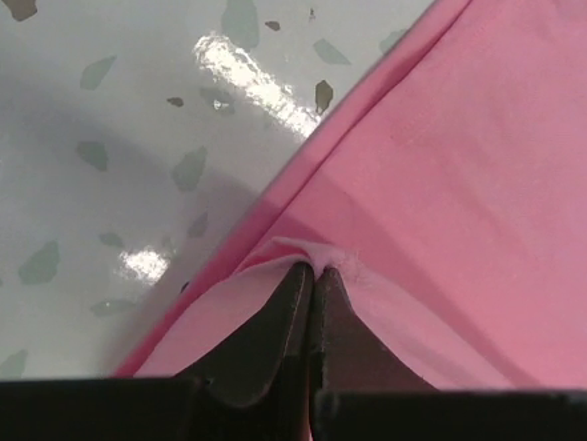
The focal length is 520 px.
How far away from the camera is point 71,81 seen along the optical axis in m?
0.164

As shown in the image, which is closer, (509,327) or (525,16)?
(525,16)

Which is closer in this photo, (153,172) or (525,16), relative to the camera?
(153,172)

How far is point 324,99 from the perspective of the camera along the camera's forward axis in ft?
0.622

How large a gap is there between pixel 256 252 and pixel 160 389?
162mm

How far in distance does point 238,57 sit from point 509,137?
123 millimetres

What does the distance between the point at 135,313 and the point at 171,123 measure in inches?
2.76

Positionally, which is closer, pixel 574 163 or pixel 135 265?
pixel 135 265

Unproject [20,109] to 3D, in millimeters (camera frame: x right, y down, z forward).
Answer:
(-82, -34, 163)

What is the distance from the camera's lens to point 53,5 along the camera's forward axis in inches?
6.15

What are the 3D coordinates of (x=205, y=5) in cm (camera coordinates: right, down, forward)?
(-2.8, -7.0, 16.8)

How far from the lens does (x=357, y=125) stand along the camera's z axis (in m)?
0.196

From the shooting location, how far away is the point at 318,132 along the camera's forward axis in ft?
0.633

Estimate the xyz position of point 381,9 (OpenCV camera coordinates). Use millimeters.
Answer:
(32, -78, 185)

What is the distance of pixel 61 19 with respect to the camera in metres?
0.158

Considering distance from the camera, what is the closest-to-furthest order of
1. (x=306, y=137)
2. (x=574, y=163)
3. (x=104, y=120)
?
(x=104, y=120) → (x=306, y=137) → (x=574, y=163)

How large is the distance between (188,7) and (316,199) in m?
0.082

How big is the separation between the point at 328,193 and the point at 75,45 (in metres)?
0.099

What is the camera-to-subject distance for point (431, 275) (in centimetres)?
23.0

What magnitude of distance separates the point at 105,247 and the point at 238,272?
47 mm

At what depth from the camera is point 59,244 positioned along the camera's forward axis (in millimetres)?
179

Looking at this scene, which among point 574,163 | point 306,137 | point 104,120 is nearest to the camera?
point 104,120

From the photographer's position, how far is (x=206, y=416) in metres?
0.042
